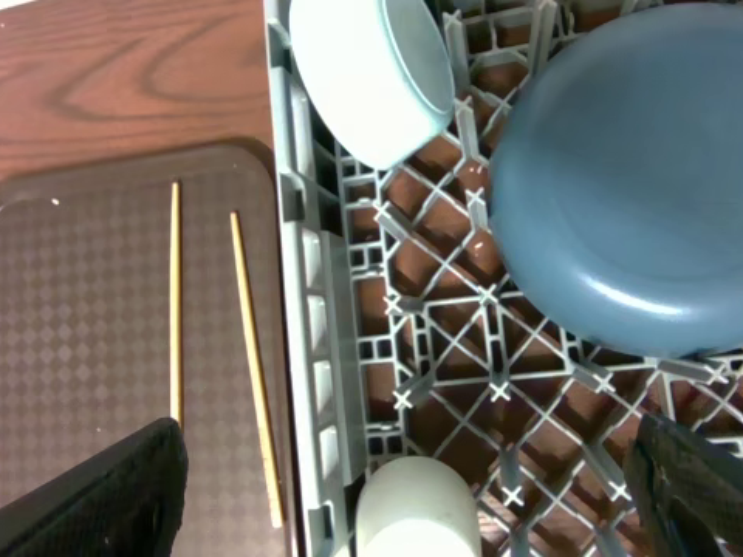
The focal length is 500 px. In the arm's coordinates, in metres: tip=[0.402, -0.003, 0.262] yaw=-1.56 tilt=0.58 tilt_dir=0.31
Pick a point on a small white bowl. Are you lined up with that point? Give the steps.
Small white bowl: at (370, 56)
Where the gripper would land: (472, 373)
Offset right in the picture ~ -0.041 m
Offset up in the picture ~ 0.164 m
Picture right, in the arm's axes = (cos(yaw), sin(yaw)) = (cos(-1.56), sin(-1.56)) = (0.011, -1.000)
Picture up, in the arm's axes = (-sin(yaw), cos(yaw)) = (1.000, 0.011)
Move = offset right * picture right + offset up * picture up = -0.041 * (0.011, -1.000) + 0.164 * (1.000, 0.011) = (0.164, 0.043) m
Target = tip + move = (0.402, -0.003) + (0.164, 0.043) = (0.566, 0.040) m
Length of the move = sqrt(0.164**2 + 0.043**2) = 0.170 m
Lined up (within 0.02 m)? 0.170 >= 0.02, so no
